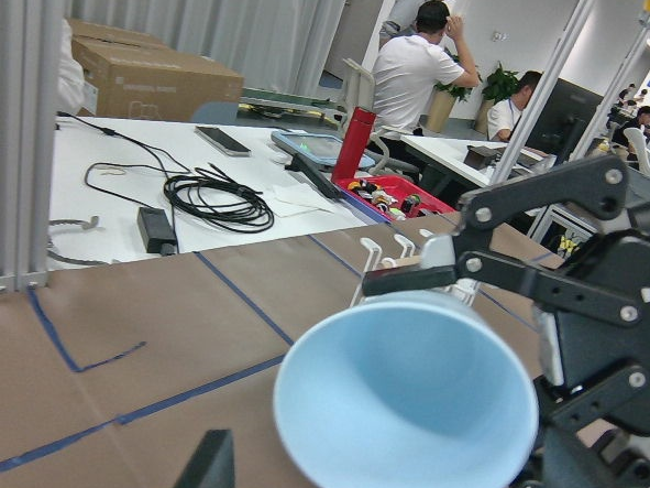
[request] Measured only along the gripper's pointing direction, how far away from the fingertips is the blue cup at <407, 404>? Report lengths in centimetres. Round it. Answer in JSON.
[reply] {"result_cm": 6}
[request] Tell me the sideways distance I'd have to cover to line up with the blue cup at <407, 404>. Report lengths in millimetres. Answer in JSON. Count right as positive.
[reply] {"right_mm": 10}
